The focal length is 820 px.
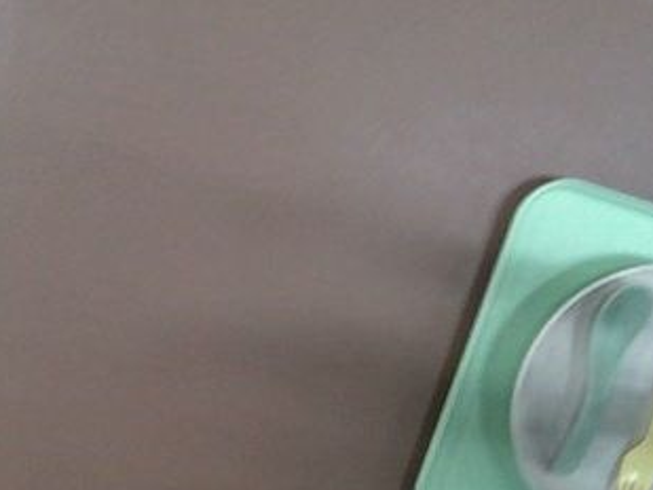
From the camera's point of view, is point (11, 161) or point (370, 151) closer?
point (11, 161)

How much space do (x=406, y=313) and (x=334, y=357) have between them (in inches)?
2.27

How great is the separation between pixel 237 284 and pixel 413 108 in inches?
6.39

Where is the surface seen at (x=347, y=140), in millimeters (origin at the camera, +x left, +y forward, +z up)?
(-12, 544, 68)

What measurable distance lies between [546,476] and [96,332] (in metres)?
0.33

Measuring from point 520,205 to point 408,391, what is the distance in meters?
0.15

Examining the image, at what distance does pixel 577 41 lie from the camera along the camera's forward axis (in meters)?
0.57

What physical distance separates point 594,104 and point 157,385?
13.73 inches

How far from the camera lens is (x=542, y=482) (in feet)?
1.94

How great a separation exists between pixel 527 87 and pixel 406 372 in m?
0.21

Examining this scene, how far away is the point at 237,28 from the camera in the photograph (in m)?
0.52

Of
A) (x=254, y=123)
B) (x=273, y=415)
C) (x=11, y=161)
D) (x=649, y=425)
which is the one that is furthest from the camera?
(x=649, y=425)

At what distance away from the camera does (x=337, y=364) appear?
1.864ft

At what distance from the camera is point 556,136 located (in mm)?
579

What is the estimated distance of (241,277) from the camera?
542mm

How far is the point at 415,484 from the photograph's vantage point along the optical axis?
58.7 cm

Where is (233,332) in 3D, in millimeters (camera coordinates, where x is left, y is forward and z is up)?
(63, 546, -59)

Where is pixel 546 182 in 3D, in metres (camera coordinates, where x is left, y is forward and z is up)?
(-0.145, 0.577, 0.041)

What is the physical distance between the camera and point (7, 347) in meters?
0.51

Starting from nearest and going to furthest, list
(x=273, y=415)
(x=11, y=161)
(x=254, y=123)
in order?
(x=11, y=161)
(x=254, y=123)
(x=273, y=415)

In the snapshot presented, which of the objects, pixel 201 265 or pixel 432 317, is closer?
pixel 201 265

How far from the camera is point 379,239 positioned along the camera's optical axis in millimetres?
561
